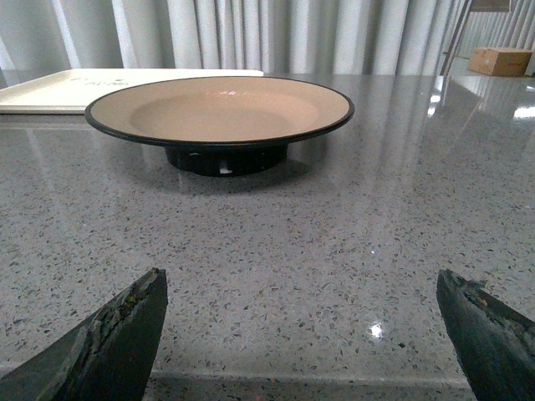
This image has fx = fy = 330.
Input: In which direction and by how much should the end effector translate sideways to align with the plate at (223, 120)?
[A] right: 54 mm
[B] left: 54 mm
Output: [B] left: 54 mm
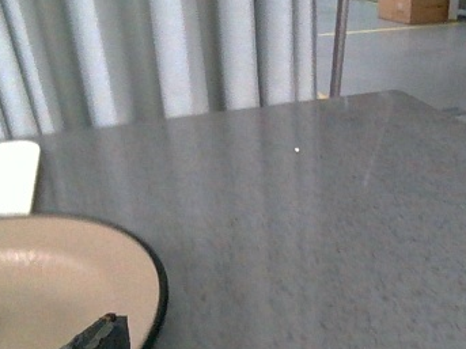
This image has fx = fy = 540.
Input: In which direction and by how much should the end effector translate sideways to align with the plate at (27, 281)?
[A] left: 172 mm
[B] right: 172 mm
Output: [A] left: 172 mm
